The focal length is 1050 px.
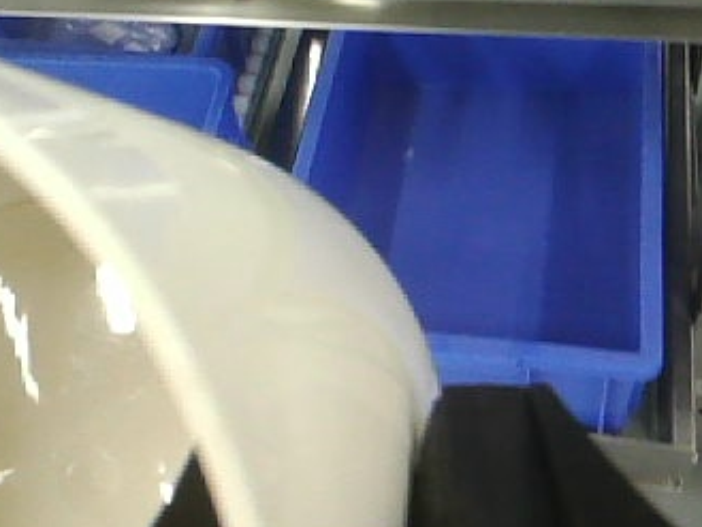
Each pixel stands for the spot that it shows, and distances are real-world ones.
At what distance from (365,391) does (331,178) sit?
1.02 m

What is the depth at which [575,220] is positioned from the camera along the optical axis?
3.669 ft

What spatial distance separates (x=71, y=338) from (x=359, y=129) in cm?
105.5

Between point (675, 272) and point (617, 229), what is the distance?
0.07 m

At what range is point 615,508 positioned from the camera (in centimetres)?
8.8

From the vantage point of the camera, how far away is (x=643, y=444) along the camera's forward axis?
3.419ft

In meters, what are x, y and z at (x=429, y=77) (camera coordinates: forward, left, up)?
(1.245, -0.094, 0.221)

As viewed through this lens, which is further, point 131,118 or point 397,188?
point 397,188

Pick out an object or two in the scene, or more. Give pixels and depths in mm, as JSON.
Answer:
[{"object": "white bin", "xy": [20, 340], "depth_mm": 173}]

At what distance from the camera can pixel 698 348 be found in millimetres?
980

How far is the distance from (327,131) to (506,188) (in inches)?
8.29

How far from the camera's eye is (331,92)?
1116 millimetres

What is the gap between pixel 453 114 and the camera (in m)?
1.23

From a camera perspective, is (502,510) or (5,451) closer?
(502,510)

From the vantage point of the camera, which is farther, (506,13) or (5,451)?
(506,13)

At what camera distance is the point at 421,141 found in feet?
3.97

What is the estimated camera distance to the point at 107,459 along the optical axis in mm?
173

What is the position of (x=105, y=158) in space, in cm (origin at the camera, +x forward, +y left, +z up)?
(9.2, 2.1, 0.9)
